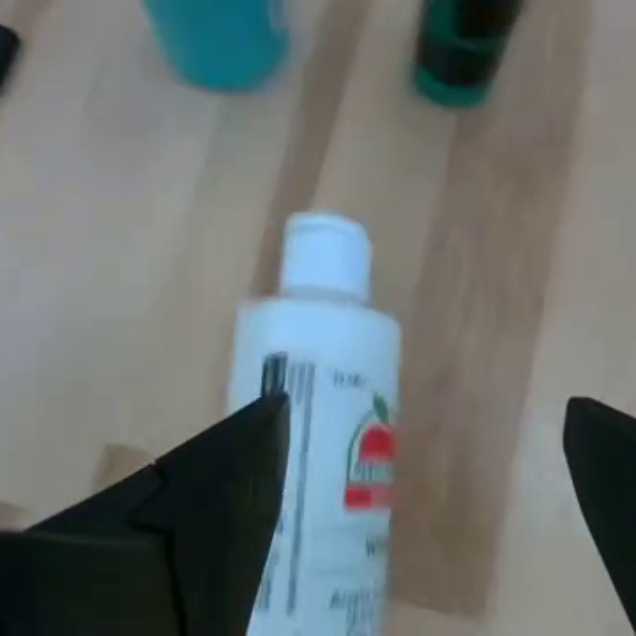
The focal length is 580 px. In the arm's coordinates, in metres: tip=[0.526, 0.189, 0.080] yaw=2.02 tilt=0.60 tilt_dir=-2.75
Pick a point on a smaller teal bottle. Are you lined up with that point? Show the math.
Smaller teal bottle: at (223, 36)
Where the gripper would land if lowered straight down: (396, 437)
Gap right in the image ≈ -0.061 m
Gap up in the image ≈ 0.132 m
Image right, in the arm's axes = (cos(yaw), sin(yaw)) = (cos(2.02), sin(2.02)) = (-0.434, 0.901)
Image up, in the arm's axes = (-sin(yaw), cos(yaw)) = (-0.901, -0.434)
Move = gap right × image right + gap up × image up = -0.061 × (-0.434, 0.901) + 0.132 × (-0.901, -0.434) = (-0.092, -0.112) m
Goal = tip + move = (0.526, 0.189) + (-0.092, -0.112) = (0.434, 0.077) m
Length of the move = √((-0.092)² + (-0.112)²) = 0.145 m
Lined up (within 0.02 m)? 0.145 ≥ 0.02, so no
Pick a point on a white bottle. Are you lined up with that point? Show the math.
White bottle: at (317, 345)
Where the gripper would land if lowered straight down: (396, 437)
Gap right in the image ≈ -0.025 m
Gap up in the image ≈ 0.022 m
Image right, in the arm's axes = (cos(yaw), sin(yaw)) = (cos(2.02), sin(2.02)) = (-0.434, 0.901)
Image up, in the arm's axes = (-sin(yaw), cos(yaw)) = (-0.901, -0.434)
Move = gap right × image right + gap up × image up = -0.025 × (-0.434, 0.901) + 0.022 × (-0.901, -0.434) = (-0.009, -0.032) m
Goal = tip + move = (0.526, 0.189) + (-0.009, -0.032) = (0.517, 0.157) m
Length of the move = √((-0.009)² + (-0.032)²) = 0.033 m
Lined up (within 0.02 m)? 0.033 ≥ 0.02, so no
